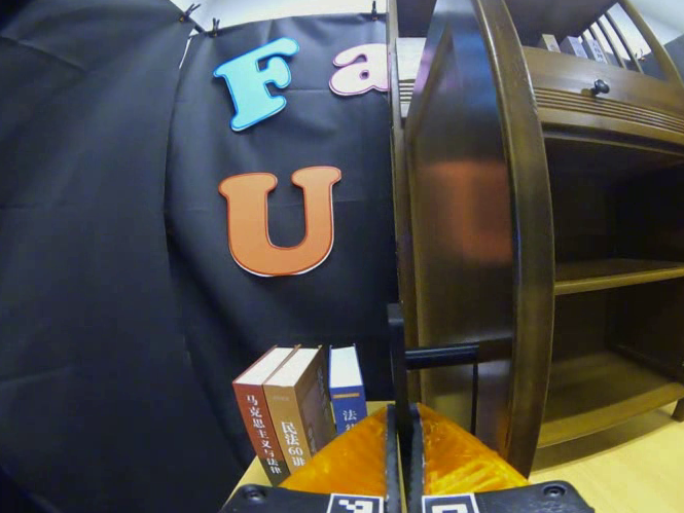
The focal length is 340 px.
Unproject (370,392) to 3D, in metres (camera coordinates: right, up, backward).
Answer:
(0.061, -0.392, -0.771)

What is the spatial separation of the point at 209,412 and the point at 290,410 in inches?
22.05

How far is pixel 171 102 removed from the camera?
0.725 meters

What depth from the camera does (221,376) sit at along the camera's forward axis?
80.3cm

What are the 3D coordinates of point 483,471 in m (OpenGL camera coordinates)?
(0.038, -0.073, -0.071)

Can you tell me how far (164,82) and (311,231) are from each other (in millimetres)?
646

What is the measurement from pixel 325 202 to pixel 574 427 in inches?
28.85

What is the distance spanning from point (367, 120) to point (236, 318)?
657 millimetres

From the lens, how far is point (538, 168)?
103 mm

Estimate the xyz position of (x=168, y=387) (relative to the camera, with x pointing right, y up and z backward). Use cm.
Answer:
(-42.5, -33.3, -64.1)

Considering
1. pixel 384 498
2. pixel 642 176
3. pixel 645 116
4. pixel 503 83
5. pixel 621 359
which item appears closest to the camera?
pixel 384 498

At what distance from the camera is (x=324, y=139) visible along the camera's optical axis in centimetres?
78.8

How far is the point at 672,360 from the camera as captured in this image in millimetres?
353

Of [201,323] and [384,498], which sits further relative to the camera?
[201,323]

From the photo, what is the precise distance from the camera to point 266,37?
79.6 cm

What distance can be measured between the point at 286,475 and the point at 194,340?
54.9cm

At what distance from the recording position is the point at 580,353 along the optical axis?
1.960 feet

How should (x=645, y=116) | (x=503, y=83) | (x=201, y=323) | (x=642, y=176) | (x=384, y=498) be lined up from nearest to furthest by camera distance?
1. (x=384, y=498)
2. (x=503, y=83)
3. (x=645, y=116)
4. (x=642, y=176)
5. (x=201, y=323)

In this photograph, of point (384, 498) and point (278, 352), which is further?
point (278, 352)

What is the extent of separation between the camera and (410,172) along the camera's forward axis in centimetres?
31.3

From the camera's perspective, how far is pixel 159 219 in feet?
2.337

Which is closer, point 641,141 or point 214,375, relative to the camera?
point 641,141

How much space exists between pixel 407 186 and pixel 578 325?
60.6cm
